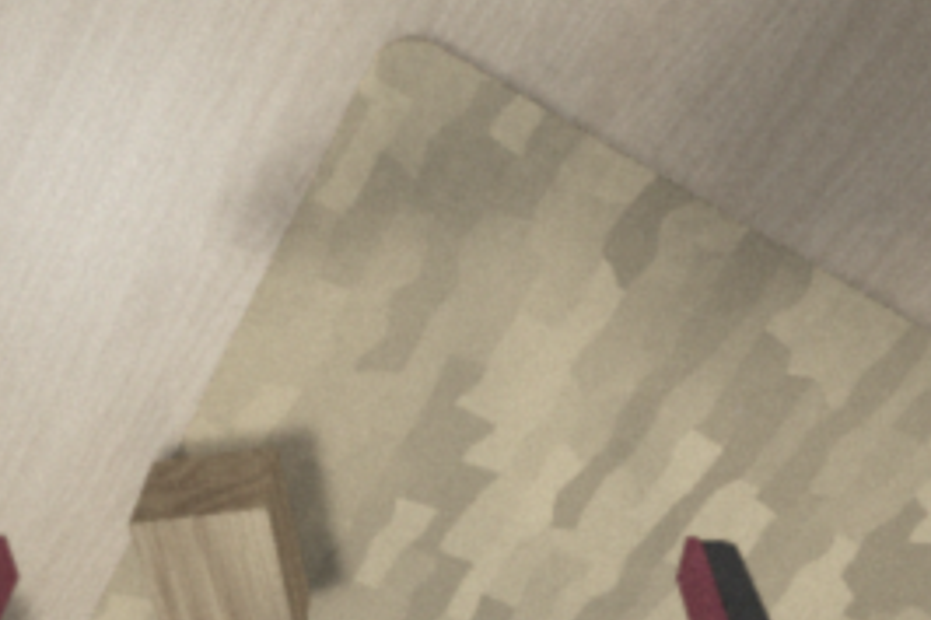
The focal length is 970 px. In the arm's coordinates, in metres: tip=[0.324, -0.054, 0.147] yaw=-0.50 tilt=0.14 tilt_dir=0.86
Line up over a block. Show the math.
Block: pixel (222, 562)
Where the gripper would land: (360, 319)
Error right in the picture ≈ -0.032 m
Error up in the picture ≈ -0.047 m
Picture right, in the arm's axes = (cos(yaw), sin(yaw)) = (cos(-0.50), sin(-0.50)) = (0.878, -0.479)
Picture up, in the arm's axes = (-sin(yaw), cos(yaw)) = (0.479, 0.878)
Move = error right × picture right + error up × picture up = -0.032 × (0.878, -0.479) + (-0.047) × (0.479, 0.878) = (-0.051, -0.026) m
Goal = tip + move = (0.324, -0.054) + (-0.051, -0.026) = (0.273, -0.080) m
Distance to move = √((-0.051)² + (-0.026)²) = 0.057 m
Lined up already (within 0.02 m)? 0.057 ≥ 0.02, so no
